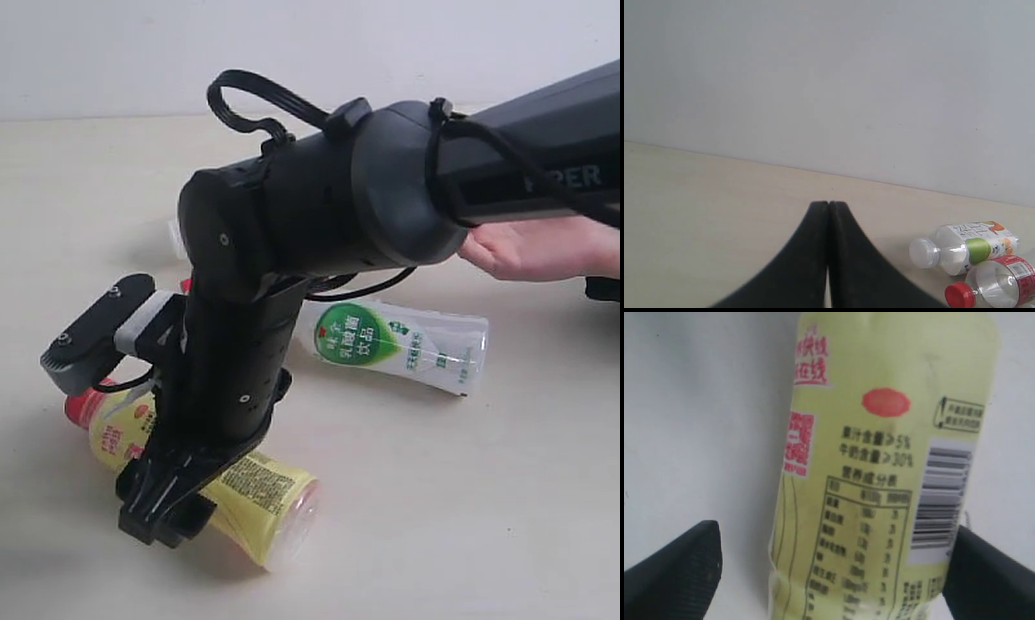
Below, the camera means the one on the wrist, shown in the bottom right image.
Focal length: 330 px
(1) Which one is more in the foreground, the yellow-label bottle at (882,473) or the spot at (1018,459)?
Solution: That's the yellow-label bottle at (882,473).
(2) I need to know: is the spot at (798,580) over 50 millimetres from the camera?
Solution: Yes.
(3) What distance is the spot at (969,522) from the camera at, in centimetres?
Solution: I'd say 15.7 centimetres.
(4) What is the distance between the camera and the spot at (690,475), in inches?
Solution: Around 6.8 inches.
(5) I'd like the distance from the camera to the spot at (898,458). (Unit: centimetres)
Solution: Roughly 8.5 centimetres from the viewpoint.
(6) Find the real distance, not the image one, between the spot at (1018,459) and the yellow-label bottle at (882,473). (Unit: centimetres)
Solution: It comes to 9.8 centimetres.
